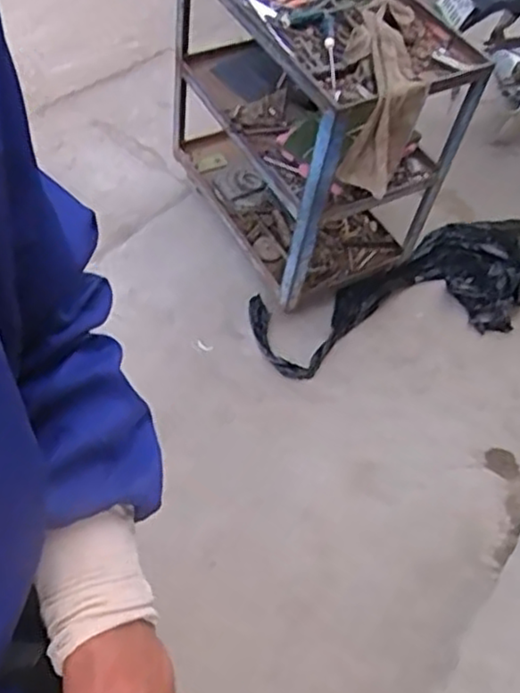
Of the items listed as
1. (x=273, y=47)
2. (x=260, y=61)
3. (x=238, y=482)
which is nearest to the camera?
(x=273, y=47)

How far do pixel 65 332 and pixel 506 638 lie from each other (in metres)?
1.378

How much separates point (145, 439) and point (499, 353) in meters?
1.676

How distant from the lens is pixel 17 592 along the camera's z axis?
0.330 meters

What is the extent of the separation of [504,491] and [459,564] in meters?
0.232

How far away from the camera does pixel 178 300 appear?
194.0 cm

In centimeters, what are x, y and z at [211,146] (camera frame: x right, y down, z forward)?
(-15.6, -64.9, 224.6)

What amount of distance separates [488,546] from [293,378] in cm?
58.8

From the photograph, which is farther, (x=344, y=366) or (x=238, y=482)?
(x=344, y=366)

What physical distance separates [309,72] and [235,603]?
1.050 m

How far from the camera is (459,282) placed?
202.8 centimetres

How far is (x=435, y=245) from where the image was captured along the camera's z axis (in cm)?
212.9

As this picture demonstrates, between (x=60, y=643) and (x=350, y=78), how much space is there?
1275 mm

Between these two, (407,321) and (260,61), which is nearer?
(260,61)

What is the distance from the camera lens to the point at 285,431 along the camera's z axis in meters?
1.722

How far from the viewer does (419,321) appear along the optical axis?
203.4 centimetres

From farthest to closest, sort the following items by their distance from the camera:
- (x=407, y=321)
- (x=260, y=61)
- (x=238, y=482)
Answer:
(x=407, y=321) > (x=260, y=61) > (x=238, y=482)

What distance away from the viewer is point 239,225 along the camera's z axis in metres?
2.018

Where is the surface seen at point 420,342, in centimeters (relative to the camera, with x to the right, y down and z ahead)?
(44.8, -1.4, 199.8)

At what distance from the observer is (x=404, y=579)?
1580 millimetres

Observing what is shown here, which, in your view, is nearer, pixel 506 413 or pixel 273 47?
pixel 273 47

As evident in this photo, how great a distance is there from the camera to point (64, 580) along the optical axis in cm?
37.6

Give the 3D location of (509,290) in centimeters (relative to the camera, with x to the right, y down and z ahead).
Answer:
(68.7, -15.6, 196.5)
